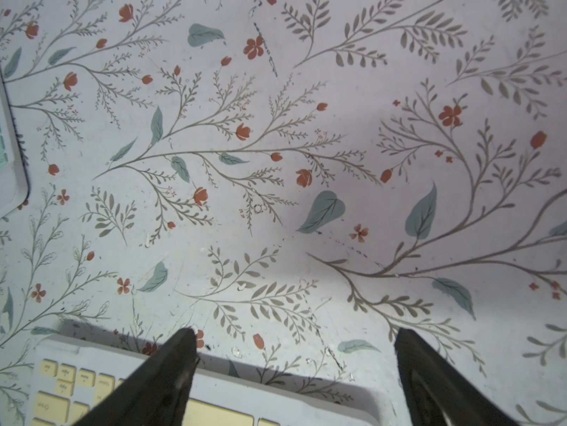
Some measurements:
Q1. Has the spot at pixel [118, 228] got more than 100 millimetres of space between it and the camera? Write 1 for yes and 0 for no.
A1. 1

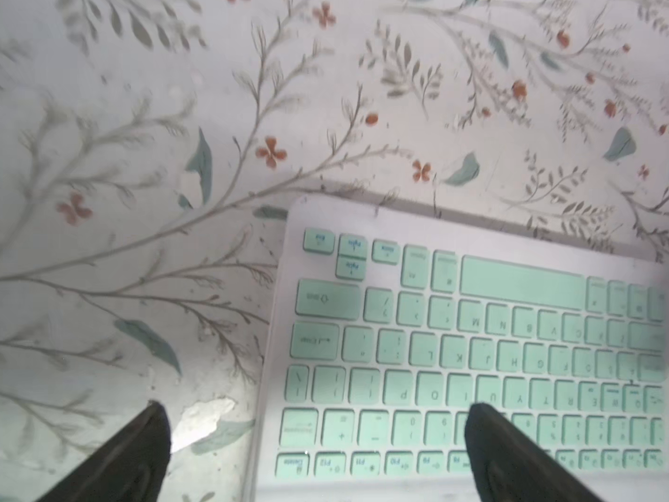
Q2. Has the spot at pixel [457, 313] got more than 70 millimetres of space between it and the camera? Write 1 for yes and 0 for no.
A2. 1

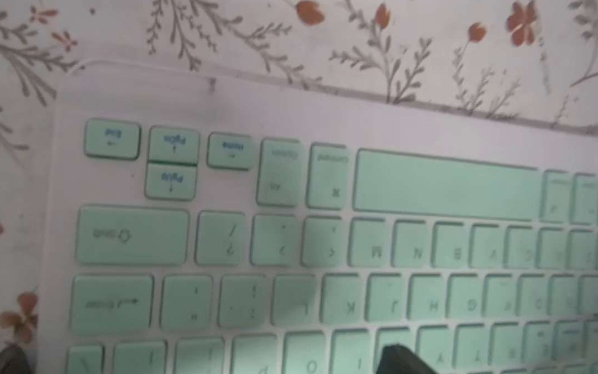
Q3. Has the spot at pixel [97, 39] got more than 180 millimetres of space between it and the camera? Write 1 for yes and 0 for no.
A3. 0

